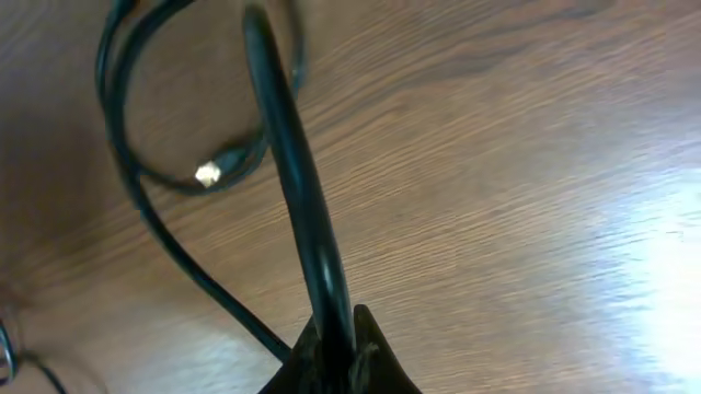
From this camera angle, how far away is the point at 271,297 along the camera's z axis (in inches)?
10.14

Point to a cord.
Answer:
[287,164]

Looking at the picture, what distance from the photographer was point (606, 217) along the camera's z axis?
0.595 ft

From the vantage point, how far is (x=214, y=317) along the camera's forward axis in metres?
0.28

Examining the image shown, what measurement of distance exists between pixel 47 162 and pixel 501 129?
1.134ft

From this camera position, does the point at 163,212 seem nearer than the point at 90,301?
Yes

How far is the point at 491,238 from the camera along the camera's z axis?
201 millimetres

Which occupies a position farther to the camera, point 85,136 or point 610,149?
point 85,136

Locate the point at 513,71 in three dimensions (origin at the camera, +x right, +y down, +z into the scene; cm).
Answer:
(8.3, -6.2, 17.7)

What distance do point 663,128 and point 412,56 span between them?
0.406ft

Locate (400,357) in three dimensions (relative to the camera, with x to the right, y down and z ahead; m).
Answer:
(0.036, 0.109, 0.238)

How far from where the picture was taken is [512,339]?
212 millimetres

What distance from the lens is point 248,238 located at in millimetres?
250

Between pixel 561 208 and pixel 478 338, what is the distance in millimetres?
93

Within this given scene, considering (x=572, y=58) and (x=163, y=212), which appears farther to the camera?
(x=163, y=212)

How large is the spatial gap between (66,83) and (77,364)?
272 millimetres

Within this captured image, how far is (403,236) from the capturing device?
216mm

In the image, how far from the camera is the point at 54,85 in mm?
269
